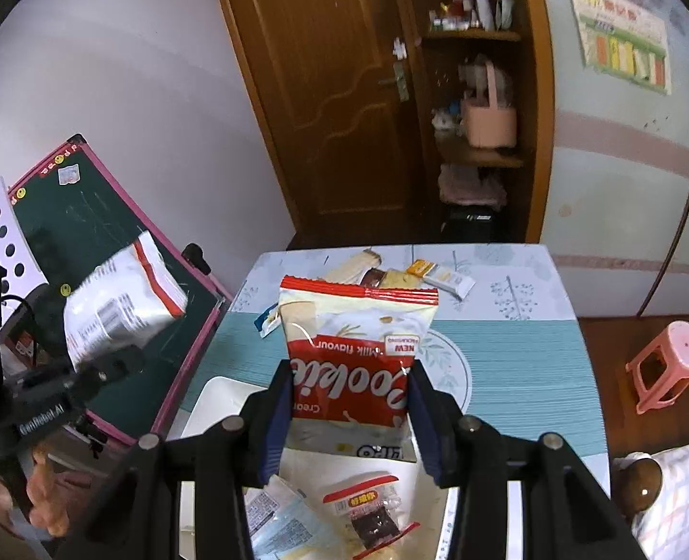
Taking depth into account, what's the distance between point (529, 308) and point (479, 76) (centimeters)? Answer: 76.5 centimeters
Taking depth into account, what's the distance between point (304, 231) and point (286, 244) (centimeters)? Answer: 17.9 centimeters
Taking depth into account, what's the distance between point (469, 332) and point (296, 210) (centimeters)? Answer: 156.7 centimeters
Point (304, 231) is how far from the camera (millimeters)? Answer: 1909 millimeters
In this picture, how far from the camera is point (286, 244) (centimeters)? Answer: 179.6 centimeters
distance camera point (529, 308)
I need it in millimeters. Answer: 412 millimeters
